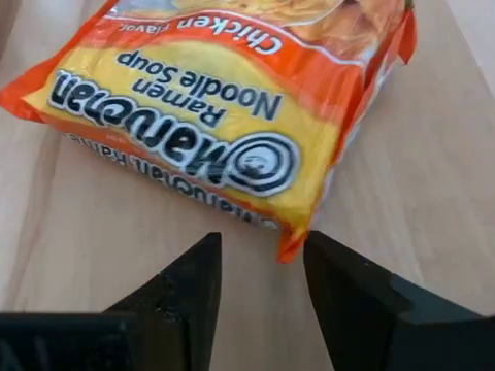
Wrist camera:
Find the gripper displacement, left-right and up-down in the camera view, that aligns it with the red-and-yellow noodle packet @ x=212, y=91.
Left by 0.016 meters; up by 0.047 meters
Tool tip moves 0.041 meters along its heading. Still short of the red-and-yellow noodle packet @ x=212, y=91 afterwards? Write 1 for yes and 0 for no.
0
